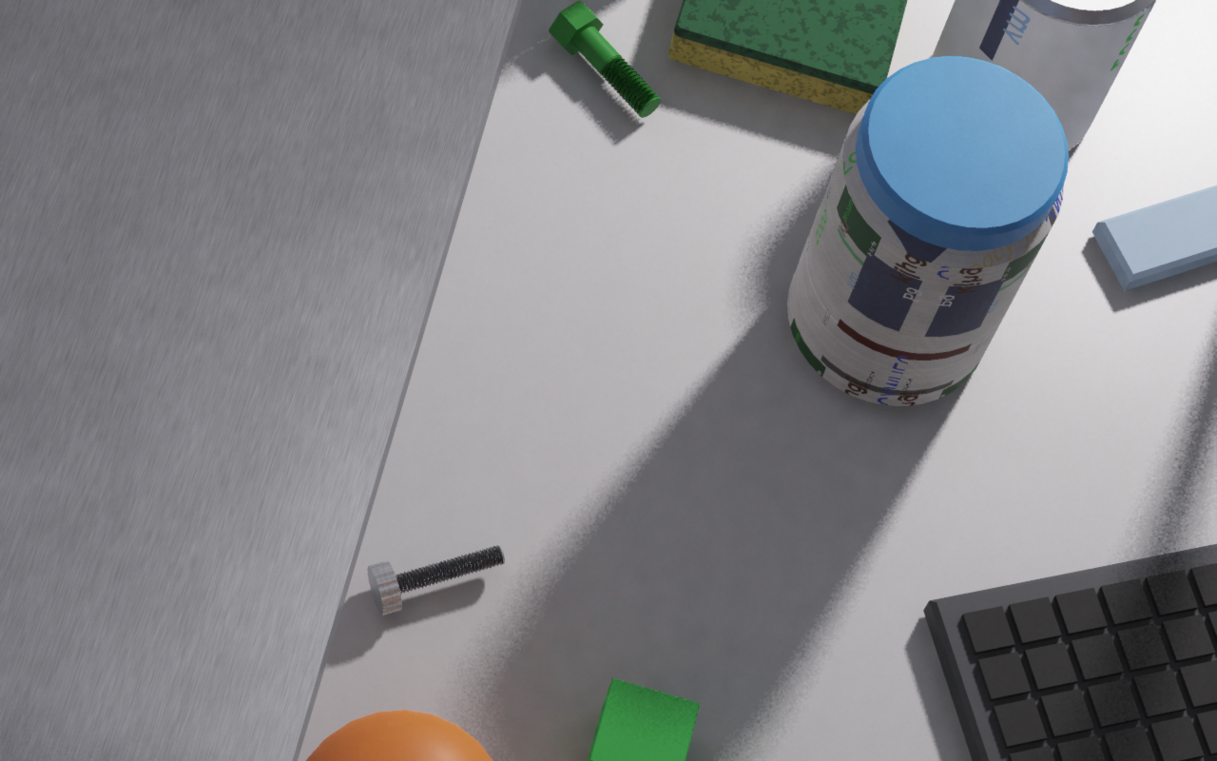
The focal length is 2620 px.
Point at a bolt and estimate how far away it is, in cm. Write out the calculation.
Pixel: (436, 573)
Edges: (372, 591), (503, 554)
Span in the image = sqrt((503 - 372)^2 + (591 - 554)^2) = 136 px
Physical span ≈ 5.2 cm
Distance from the camera = focal length * physical span / span in the image = 2620 * 5.2 / 136 = 100.2 cm
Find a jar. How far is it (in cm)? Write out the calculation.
Pixel: (927, 229)
Edges: (830, 180), (1021, 282)
Span in the image = sqrt((1021 - 830)^2 + (282 - 180)^2) = 217 px
Physical span ≈ 8.1 cm
Distance from the camera = focal length * physical span / span in the image = 2620 * 8.1 / 217 = 97.8 cm
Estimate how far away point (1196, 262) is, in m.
1.092
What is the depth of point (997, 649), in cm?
99.2
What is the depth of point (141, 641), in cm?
162.9
